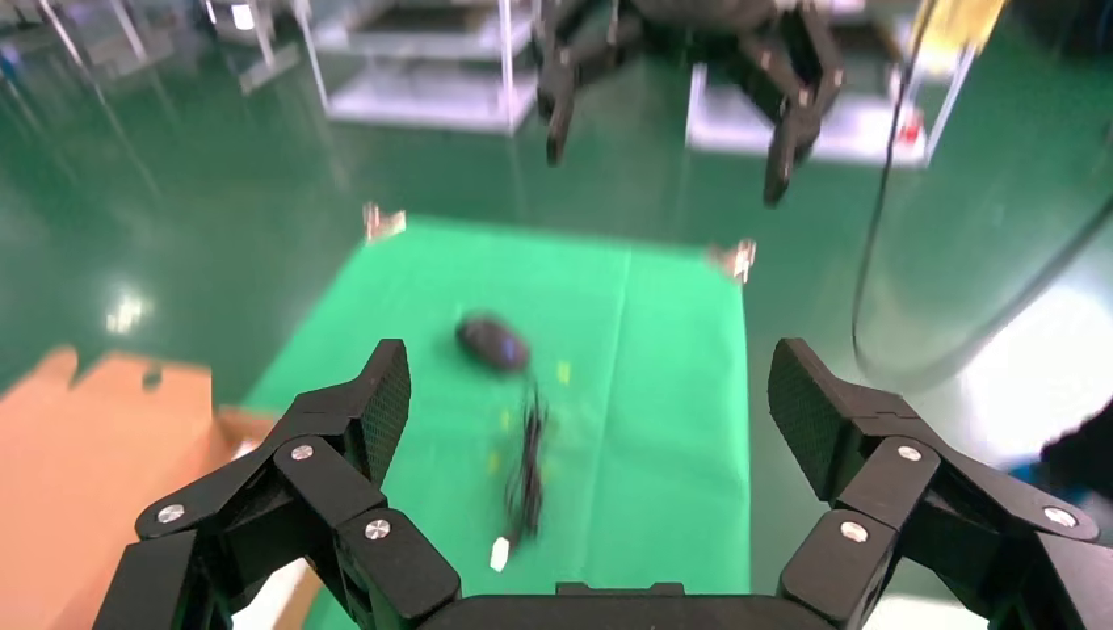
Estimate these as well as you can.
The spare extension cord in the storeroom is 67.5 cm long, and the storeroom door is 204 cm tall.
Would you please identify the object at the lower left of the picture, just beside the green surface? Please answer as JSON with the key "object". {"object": "open cardboard box"}
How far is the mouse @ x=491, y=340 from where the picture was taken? 67.6 cm
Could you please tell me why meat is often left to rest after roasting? Resting helps the meat hold on to more of its juices when it is cut.
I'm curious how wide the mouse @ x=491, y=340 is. 5.6 cm
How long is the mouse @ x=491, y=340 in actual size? 9.6 cm
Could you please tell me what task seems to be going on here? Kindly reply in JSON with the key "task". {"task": "picking up a wired computer mouse, possibly to pack it into the open cardboard box"}
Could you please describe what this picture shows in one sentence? A black two-fingered gripper is held above a green cloth-like surface with a dark wired computer mouse on it, beside an open cardboard box, with another robotic gripper and white shelves in the background on a green floor.
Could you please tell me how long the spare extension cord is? The spare extension cord is 67.5 cm long.
